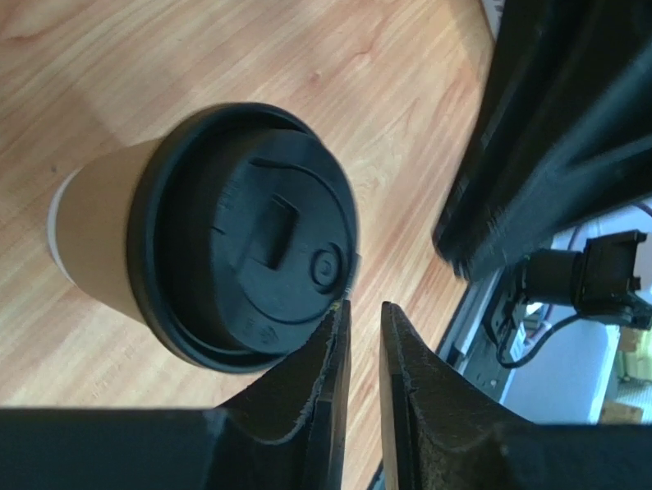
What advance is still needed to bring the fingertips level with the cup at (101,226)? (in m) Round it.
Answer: Still 0.03 meters.
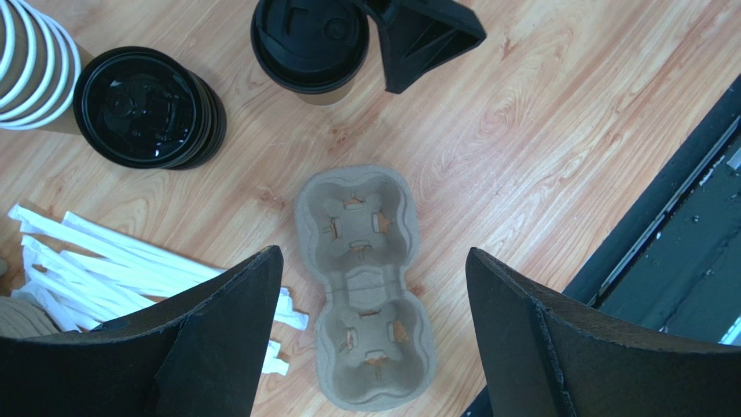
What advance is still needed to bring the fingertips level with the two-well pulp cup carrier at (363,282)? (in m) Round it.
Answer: Still 0.08 meters.
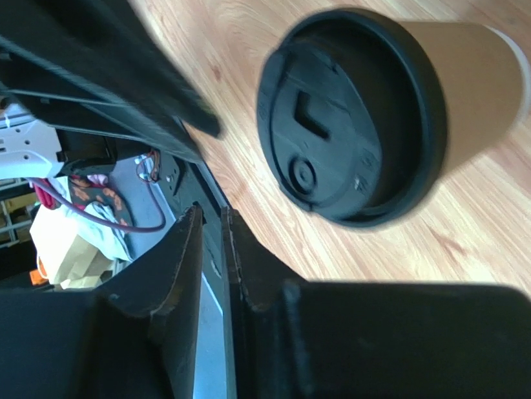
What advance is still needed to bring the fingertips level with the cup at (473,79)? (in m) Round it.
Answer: Still 0.04 meters.
